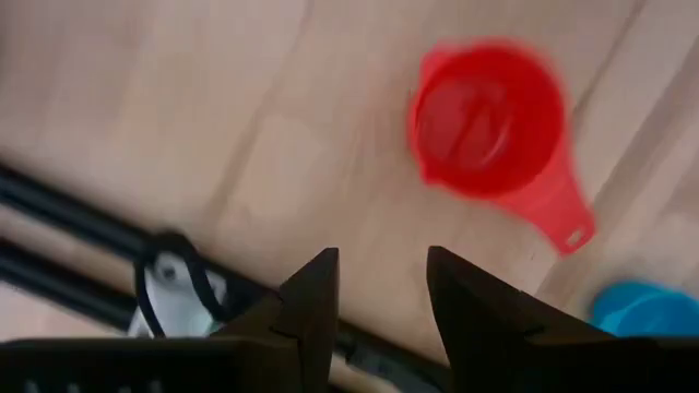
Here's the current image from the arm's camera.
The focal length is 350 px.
Need depth of pixel (566, 282) from the camera. Give it in cm.
=> 26.2
Where along the depth axis is pixel (212, 219), counting from the camera, in cm?
=> 25.4
depth of pixel (348, 99)
Give it in cm.
=> 23.6
What's the length of the vector from pixel (203, 192) to pixel (406, 70), in cm?
=> 16.3
How much is the distance from pixel (566, 282) to pixel (212, 219), in cm?
=> 26.5
What's the camera depth reading for pixel (239, 161), in cm?
=> 24.5
